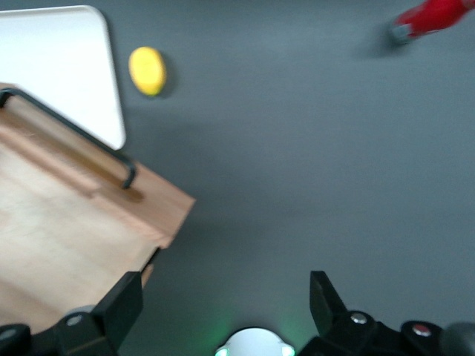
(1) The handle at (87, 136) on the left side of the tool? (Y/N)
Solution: Y
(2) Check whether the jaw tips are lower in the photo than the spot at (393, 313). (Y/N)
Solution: N.
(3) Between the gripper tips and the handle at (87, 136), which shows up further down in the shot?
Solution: In the shot, the gripper tips appear further down.
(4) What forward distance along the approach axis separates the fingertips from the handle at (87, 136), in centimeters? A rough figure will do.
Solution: Looks like 17 cm.
